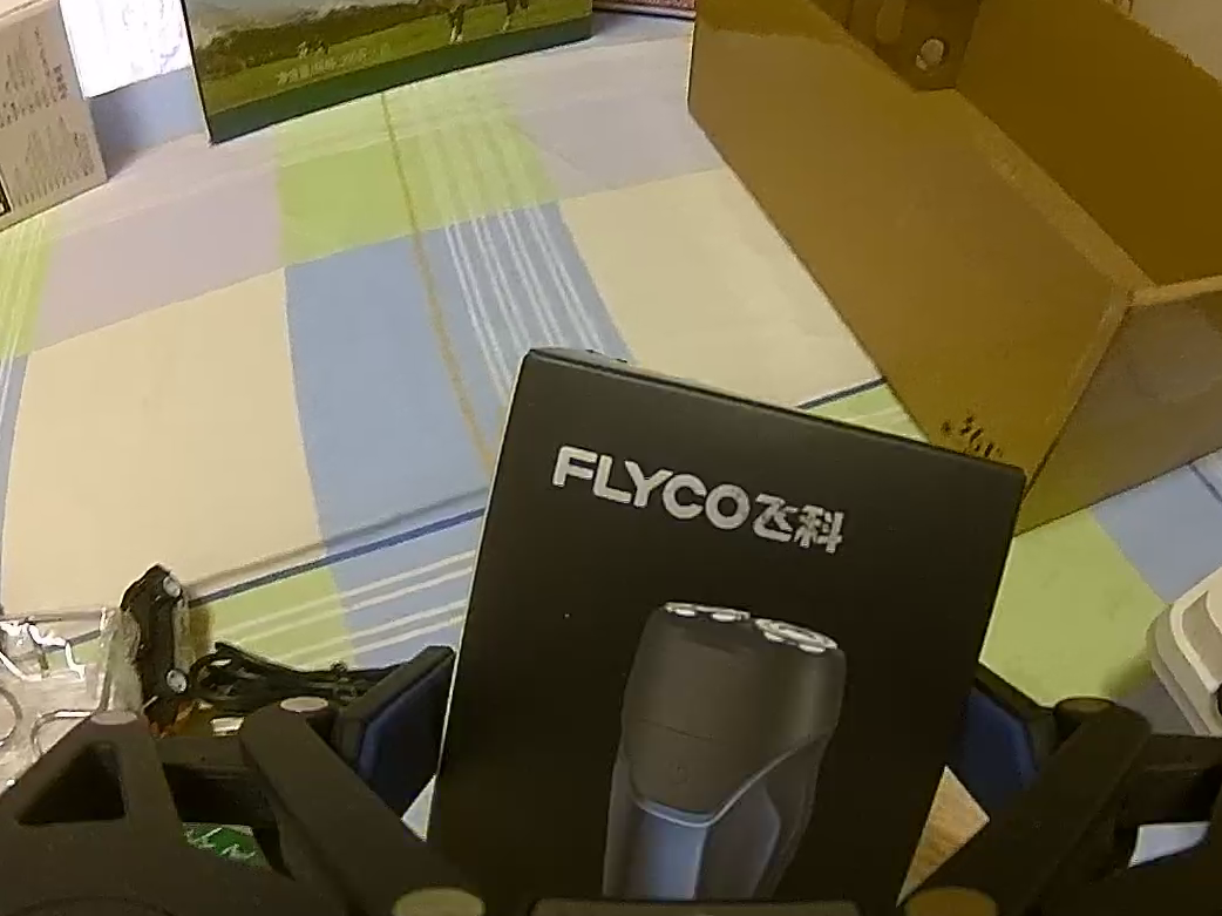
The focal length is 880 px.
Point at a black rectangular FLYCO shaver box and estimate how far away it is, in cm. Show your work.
Location: (660, 524)
Edge pixels: (470, 606), (955, 735)
Apparent size = √((955 − 470)² + (735 − 606)²) = 502 px
Actual size ≈ 7.6 cm
Distance = focal length × actual size ÷ apparent size = 880 × 7.6 ÷ 502 = 13.3 cm
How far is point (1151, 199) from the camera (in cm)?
45.2
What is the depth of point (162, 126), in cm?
47.6
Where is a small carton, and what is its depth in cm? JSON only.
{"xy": [1084, 260], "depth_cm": 25.2}
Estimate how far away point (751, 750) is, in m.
0.106
